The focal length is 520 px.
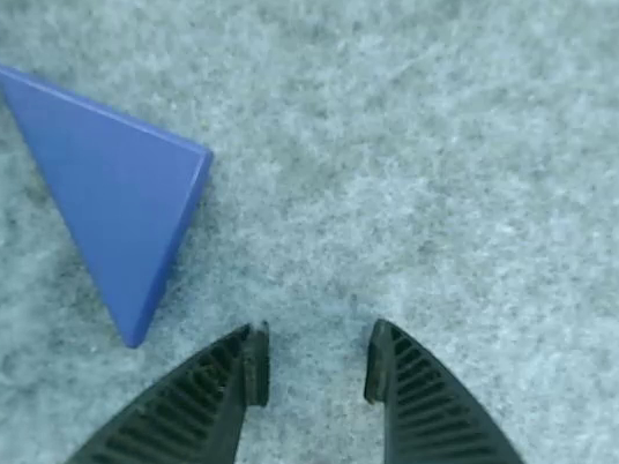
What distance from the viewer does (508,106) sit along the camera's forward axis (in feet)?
0.378

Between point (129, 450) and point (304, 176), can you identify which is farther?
point (304, 176)

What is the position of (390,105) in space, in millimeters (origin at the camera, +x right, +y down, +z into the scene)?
(18, -28, 115)

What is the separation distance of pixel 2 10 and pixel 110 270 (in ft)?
0.199

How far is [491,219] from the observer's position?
118mm

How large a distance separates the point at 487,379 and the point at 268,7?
9.7 centimetres

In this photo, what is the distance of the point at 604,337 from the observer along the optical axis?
0.120 m

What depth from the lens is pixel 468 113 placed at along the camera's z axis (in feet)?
0.378

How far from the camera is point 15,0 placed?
0.111 metres

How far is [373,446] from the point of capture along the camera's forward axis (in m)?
0.122

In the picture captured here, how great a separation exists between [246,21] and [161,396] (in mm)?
79

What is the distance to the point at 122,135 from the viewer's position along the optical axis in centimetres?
10.5

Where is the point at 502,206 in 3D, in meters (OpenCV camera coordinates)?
(0.043, -0.006, 0.117)

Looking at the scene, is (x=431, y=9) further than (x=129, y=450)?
Yes

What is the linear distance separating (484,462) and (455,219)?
0.054 meters

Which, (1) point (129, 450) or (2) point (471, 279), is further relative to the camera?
(2) point (471, 279)

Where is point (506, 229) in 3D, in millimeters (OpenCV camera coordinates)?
(44, -1, 118)

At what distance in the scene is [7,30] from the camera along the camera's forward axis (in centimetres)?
11.1

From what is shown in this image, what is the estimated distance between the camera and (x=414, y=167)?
11.6 cm

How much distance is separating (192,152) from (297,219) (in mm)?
27

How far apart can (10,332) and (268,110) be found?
0.252 feet
